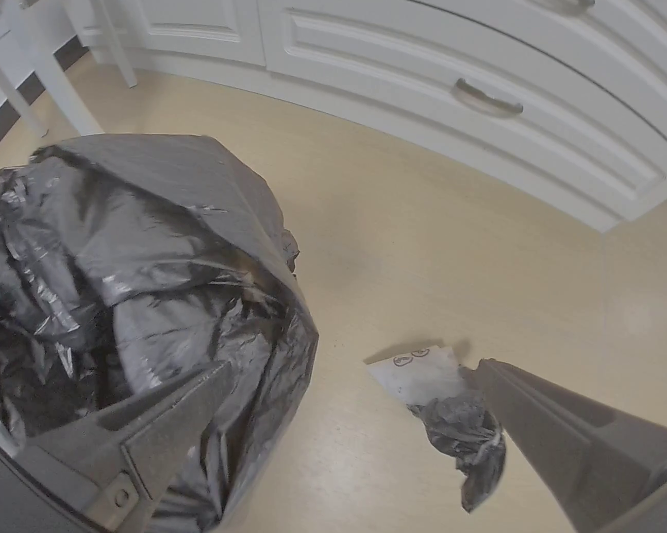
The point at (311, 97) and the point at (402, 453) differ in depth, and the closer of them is the point at (402, 453).
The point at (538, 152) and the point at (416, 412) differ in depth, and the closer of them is the point at (416, 412).
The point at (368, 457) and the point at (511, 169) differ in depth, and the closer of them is the point at (368, 457).
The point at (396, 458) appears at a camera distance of 315 mm.
